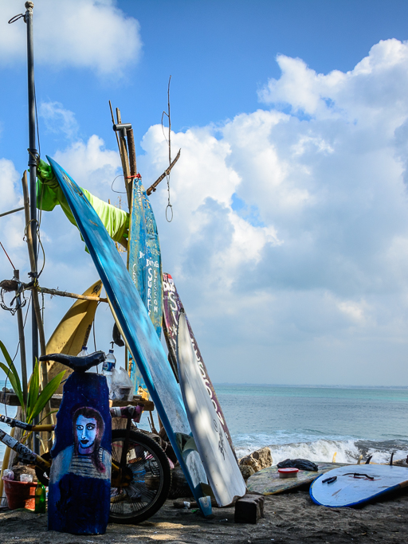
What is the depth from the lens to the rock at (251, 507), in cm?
382.8
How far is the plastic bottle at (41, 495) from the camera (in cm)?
392.6
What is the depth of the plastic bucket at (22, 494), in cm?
406.6
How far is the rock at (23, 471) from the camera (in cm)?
429.3
